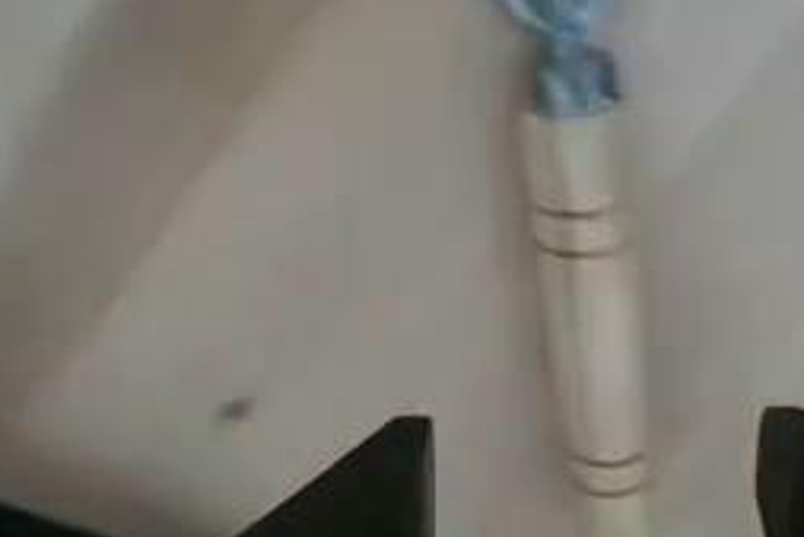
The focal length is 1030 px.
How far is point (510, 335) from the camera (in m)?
0.198
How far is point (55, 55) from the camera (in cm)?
14.8
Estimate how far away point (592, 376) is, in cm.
20.6
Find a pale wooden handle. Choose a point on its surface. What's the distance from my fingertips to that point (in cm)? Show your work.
Where the fingertips would meet: pixel (590, 447), depth: about 11.0 cm
Pale wooden handle: pixel (567, 144), depth: about 17.9 cm
Forward = object depth - fingertip depth = 17.9 - 11.0 = 6.9 cm
Right of the fingertips: about 0.2 cm
Down from the fingertips: about -4.0 cm
Straight-line distance = sqrt(forward^2 + right^2 + down^2) = sqrt(6.9^2 + 0.2^2 + (-4.0)^2) = 8.0 cm
